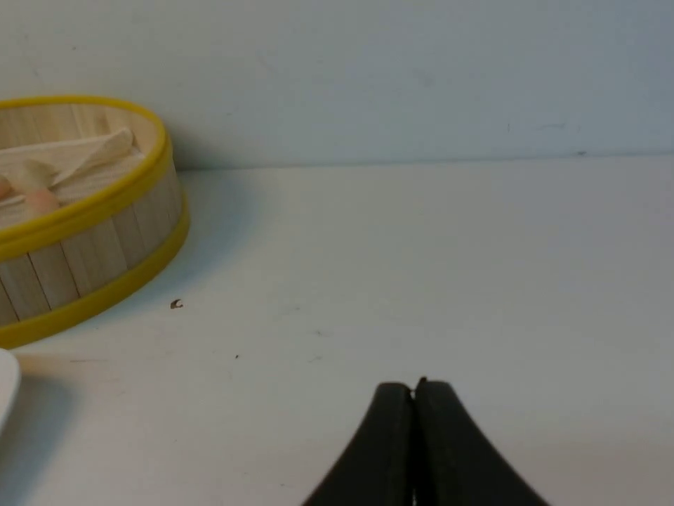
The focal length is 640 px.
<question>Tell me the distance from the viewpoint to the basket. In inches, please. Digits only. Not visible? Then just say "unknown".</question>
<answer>15.6</answer>
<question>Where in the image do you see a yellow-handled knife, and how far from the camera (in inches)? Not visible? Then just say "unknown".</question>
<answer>unknown</answer>
